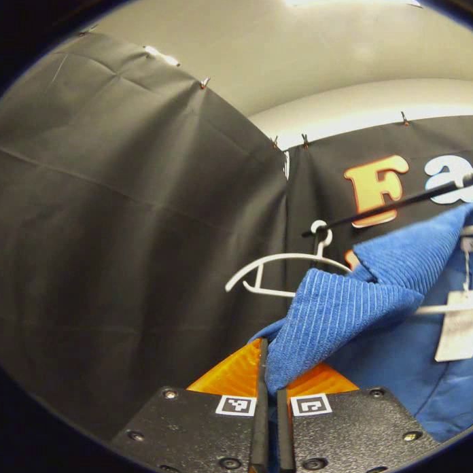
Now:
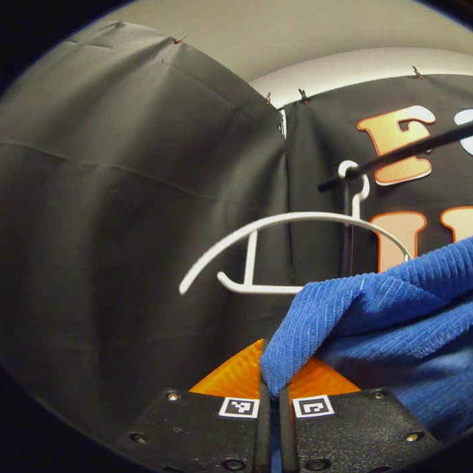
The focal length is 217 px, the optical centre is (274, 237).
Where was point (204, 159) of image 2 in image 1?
[224, 202]
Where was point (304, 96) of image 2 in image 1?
[305, 140]
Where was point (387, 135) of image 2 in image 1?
[366, 185]
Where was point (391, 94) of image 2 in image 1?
[377, 142]
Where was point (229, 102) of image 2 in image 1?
[244, 151]
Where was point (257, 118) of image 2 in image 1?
[266, 162]
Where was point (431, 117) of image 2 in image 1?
[405, 167]
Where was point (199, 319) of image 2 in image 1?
[214, 317]
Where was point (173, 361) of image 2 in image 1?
[193, 347]
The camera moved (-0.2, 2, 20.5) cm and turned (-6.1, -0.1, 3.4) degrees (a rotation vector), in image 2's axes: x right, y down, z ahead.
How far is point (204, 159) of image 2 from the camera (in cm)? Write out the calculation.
Match in image 1: (224, 202)
Lens distortion: too large to triangulate
Estimated depth ~ 49.0 cm
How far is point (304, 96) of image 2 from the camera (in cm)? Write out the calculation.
Match in image 1: (305, 140)
Lens distortion: too large to triangulate
Estimated depth ~ 81.0 cm
